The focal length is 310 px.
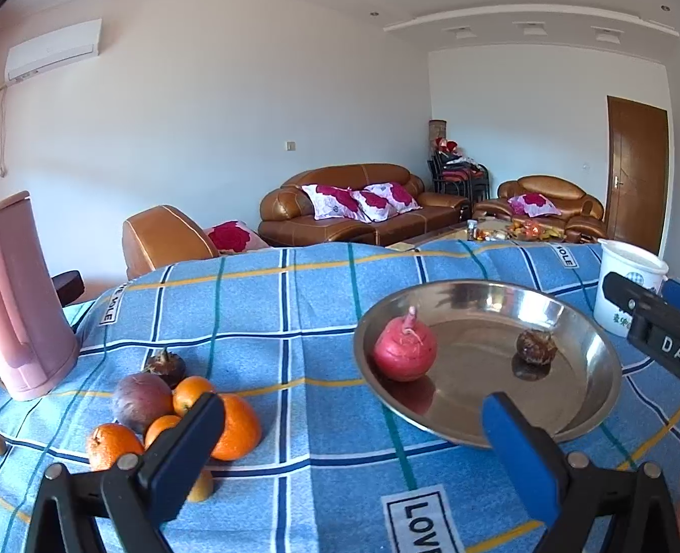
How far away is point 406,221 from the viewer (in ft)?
8.623

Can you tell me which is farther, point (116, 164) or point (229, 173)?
point (229, 173)

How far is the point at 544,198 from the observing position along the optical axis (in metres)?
2.802

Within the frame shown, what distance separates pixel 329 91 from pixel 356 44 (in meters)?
0.860

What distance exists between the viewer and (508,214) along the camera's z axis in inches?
115.00

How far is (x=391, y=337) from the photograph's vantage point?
0.747ft

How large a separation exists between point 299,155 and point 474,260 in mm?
2787

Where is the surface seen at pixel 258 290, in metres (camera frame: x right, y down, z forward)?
(-0.092, 0.015, 0.338)

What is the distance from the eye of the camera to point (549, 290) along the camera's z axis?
33.3 centimetres

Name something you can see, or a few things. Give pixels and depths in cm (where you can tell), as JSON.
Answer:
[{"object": "desk", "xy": [311, 467], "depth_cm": 16.1}, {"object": "steel bowl", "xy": [599, 391], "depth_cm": 16.1}, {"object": "red fruit", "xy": [404, 352], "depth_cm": 21.9}, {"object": "oranges", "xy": [233, 429], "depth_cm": 16.7}, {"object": "kettle", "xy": [13, 295]}, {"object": "purple fruit", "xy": [142, 400], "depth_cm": 17.8}]

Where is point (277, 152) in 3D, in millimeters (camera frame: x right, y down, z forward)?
(-580, -1157, 2671)

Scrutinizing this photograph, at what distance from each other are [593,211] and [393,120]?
269.2 cm

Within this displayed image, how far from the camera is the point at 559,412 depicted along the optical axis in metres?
0.177

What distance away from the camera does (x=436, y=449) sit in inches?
6.71

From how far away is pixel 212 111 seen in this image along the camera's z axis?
2149 millimetres

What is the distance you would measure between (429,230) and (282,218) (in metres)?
1.341

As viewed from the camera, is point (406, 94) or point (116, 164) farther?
point (406, 94)

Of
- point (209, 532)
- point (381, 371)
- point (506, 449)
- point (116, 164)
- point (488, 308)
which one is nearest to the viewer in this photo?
point (506, 449)
